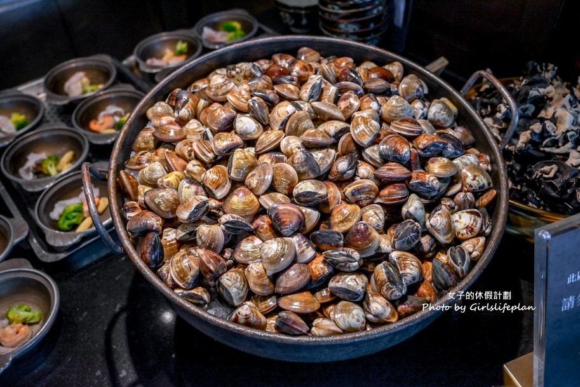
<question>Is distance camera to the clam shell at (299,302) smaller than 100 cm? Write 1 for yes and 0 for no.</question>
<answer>1</answer>
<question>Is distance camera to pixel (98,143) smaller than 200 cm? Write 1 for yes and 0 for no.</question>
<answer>1</answer>
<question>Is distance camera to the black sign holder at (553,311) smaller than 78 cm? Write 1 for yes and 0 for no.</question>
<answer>1</answer>
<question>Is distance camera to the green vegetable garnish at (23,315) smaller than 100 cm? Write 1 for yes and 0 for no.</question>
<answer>1</answer>
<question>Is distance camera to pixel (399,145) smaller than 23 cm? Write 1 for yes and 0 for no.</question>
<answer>0</answer>
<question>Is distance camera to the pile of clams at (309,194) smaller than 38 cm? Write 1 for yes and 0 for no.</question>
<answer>0</answer>
